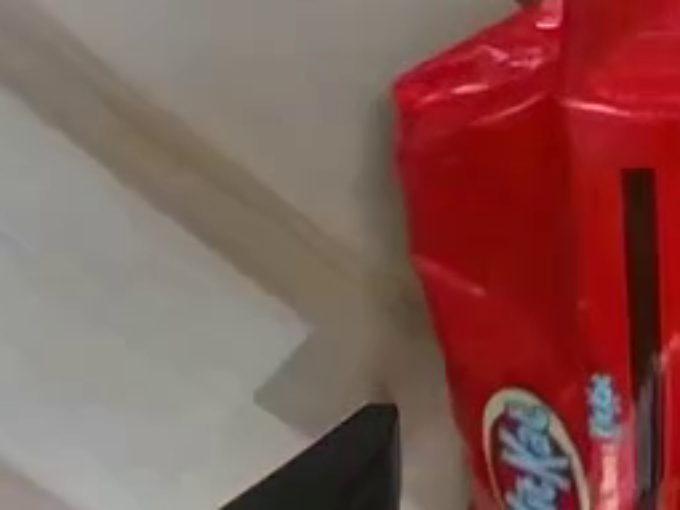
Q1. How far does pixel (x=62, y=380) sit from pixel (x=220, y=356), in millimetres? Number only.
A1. 21

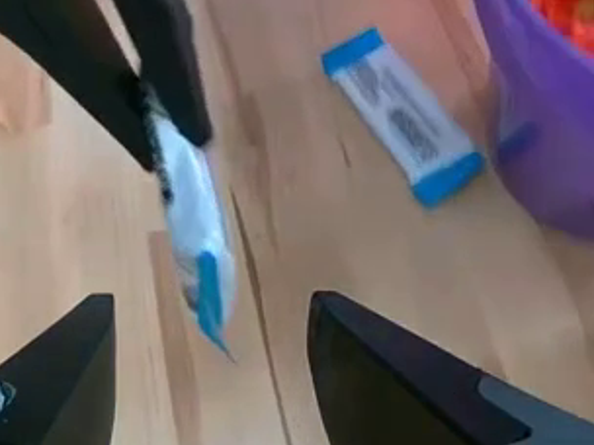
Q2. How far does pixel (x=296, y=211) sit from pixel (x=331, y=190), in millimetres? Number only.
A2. 19

